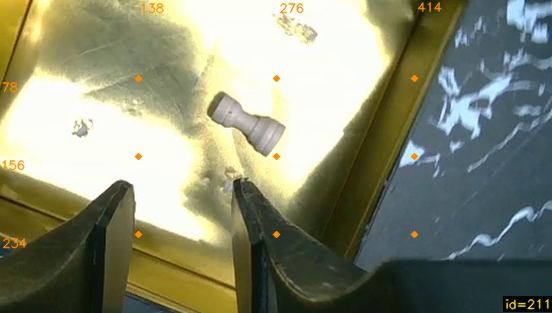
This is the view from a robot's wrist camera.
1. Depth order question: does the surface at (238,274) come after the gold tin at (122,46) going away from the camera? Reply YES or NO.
NO
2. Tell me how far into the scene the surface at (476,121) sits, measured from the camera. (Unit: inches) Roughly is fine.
about 10 inches
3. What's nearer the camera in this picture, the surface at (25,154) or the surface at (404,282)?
the surface at (404,282)
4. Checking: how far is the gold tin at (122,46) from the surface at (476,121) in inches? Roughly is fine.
about 7 inches
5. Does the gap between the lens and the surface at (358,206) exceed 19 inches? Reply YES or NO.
NO
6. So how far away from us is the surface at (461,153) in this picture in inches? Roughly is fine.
about 10 inches
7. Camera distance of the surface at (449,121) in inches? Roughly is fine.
about 10 inches
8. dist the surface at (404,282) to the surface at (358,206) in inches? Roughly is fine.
about 7 inches
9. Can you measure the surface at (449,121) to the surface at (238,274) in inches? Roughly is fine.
about 6 inches
